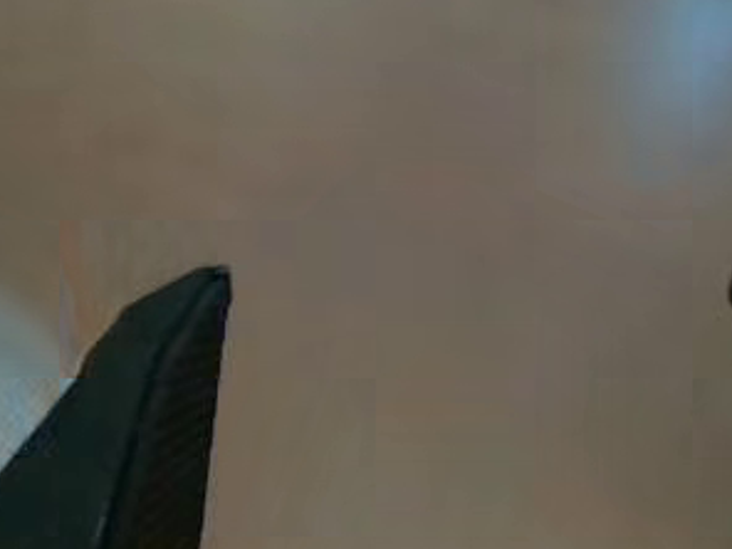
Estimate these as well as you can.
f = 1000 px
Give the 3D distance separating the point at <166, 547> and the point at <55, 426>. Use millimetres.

14 millimetres

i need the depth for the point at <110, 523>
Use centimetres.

7.1 centimetres

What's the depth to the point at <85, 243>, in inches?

14.0 inches

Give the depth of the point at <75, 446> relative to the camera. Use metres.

0.076 metres

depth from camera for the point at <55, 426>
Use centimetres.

7.9 centimetres

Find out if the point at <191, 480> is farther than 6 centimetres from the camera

yes

